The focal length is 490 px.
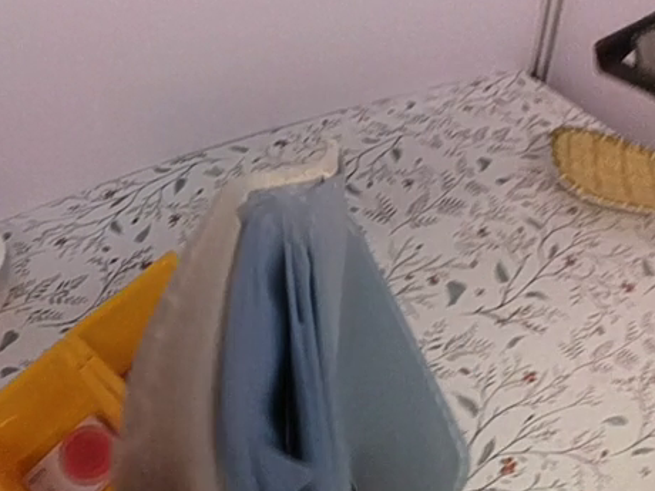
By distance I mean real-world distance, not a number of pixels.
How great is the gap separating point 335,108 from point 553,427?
0.52m

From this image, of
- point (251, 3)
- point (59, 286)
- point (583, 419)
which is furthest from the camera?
point (251, 3)

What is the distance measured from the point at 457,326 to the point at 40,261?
0.46m

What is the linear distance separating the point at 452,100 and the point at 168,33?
0.44 metres

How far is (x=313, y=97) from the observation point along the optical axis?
2.196 feet

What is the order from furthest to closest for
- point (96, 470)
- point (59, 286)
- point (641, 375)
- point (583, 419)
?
point (59, 286) > point (641, 375) > point (583, 419) > point (96, 470)

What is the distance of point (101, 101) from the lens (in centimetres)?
52.1

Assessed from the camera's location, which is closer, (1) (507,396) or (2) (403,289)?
(1) (507,396)

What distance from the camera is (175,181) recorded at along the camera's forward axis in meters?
0.59

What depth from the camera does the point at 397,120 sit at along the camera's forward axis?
2.254 feet

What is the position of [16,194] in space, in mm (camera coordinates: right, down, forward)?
(-399, -64, 532)

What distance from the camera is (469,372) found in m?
0.41

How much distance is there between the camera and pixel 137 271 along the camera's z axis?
0.49 meters

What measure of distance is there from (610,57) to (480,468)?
306mm

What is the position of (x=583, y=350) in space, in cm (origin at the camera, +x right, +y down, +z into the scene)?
(24.8, 10.2, 41.8)

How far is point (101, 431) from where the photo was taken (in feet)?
1.12

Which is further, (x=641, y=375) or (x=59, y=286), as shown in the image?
(x=59, y=286)

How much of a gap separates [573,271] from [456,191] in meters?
0.17

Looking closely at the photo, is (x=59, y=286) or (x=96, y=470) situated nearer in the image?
(x=96, y=470)

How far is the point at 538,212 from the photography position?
1.808ft

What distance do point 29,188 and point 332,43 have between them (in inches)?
17.73

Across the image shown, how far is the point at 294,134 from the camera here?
66.1 cm

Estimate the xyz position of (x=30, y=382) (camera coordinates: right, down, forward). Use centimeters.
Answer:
(-22.5, 10.8, 31.4)
